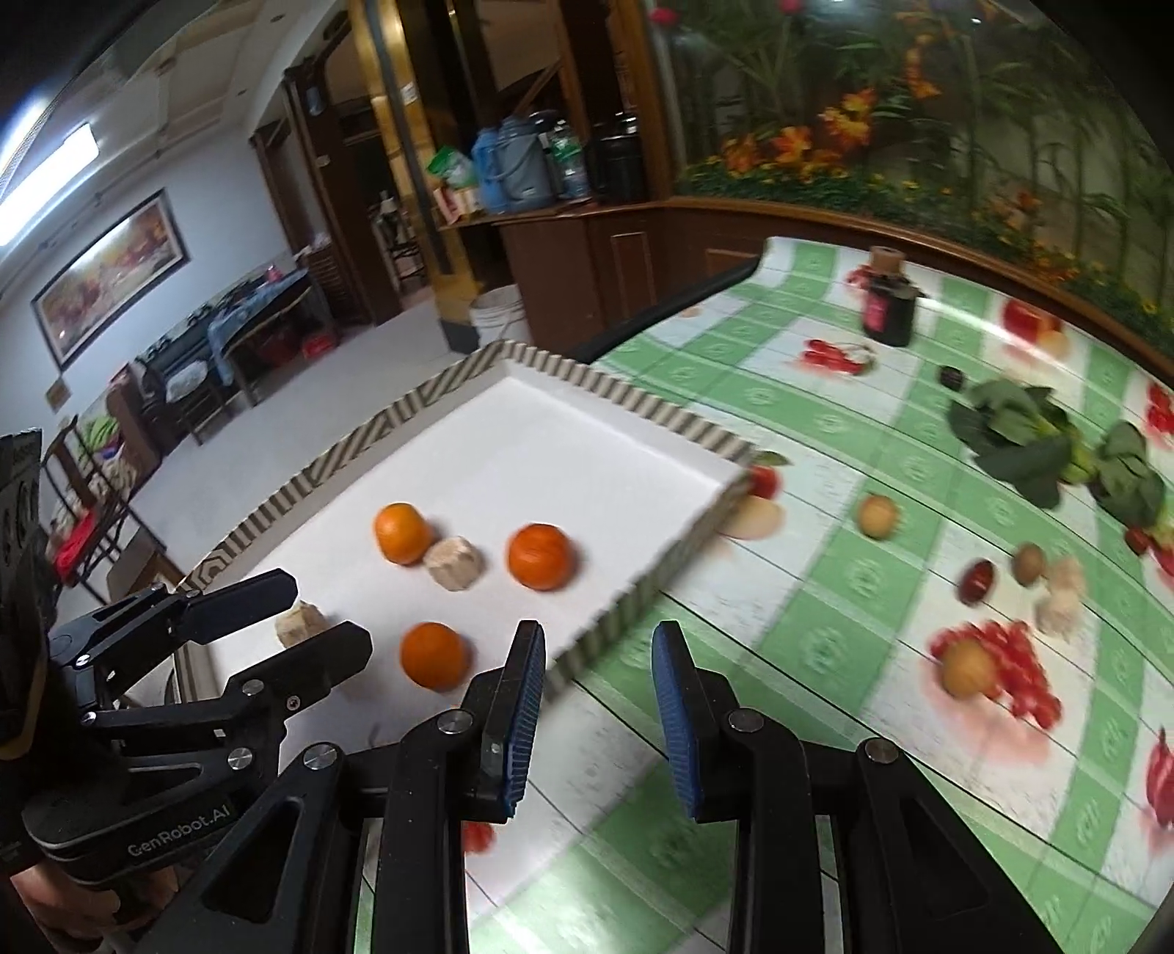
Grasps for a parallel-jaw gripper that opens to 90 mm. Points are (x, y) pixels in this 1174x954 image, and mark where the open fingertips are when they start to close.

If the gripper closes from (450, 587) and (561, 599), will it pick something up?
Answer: No

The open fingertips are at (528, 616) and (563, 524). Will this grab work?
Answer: Yes

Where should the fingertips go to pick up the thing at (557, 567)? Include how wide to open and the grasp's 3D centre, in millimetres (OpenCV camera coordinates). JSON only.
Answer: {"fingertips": [[492, 586], [592, 547]], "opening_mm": 55, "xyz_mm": [-24, 22, 227]}

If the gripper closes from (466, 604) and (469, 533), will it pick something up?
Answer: Yes

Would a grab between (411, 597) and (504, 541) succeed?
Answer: Yes

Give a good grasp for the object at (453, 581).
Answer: [[420, 593], [494, 544]]

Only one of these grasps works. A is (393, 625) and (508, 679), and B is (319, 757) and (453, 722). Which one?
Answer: A

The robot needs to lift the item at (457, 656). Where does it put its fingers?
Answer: [[403, 701], [475, 622]]

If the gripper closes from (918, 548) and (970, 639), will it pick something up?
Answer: No

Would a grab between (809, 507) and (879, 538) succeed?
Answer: No

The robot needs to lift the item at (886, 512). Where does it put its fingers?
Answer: [[841, 501], [909, 545]]

